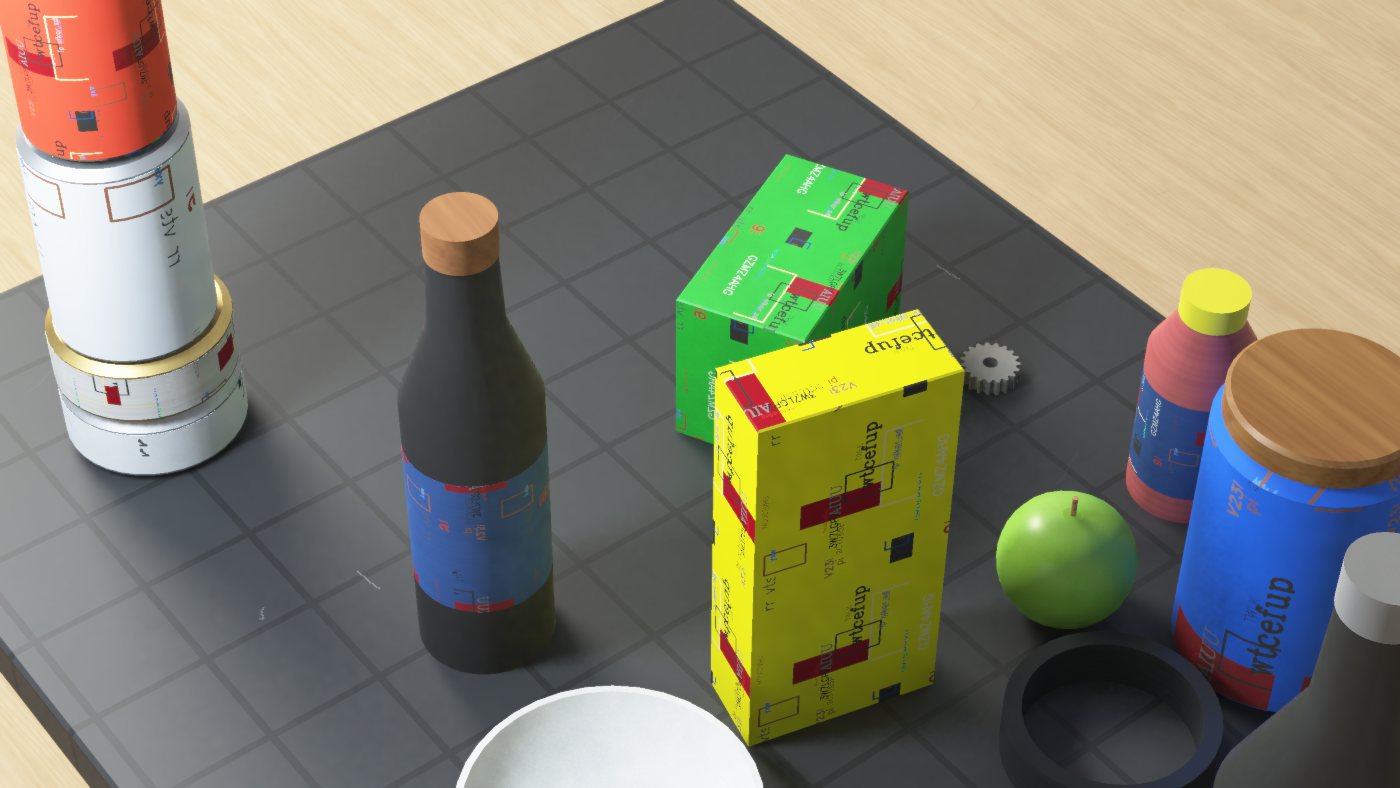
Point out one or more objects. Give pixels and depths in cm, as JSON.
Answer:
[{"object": "gear", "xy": [990, 368], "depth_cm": 129.2}, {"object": "can", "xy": [123, 247], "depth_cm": 114.9}]

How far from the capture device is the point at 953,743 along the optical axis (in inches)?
44.60

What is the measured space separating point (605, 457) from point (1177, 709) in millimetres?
292

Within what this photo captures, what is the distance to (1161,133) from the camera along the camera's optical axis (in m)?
2.644

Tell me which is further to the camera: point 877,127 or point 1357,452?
point 877,127

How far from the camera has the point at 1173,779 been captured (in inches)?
42.87

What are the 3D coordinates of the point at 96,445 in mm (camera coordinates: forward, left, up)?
(1235, 278, -24)

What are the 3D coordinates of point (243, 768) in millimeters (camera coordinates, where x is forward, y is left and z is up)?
(1120, 191, -157)

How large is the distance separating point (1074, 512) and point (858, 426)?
165 mm

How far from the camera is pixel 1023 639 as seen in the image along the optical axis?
3.858 ft

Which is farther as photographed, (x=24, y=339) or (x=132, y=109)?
(x=24, y=339)

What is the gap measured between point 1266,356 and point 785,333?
22.0cm

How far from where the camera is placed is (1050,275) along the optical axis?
1.356 metres

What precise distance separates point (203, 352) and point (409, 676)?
18.0cm

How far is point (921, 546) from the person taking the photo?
3.577ft

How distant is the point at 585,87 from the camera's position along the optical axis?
4.818 ft

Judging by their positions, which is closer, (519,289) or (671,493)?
(671,493)

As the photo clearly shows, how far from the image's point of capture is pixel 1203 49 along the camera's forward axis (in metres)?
2.748
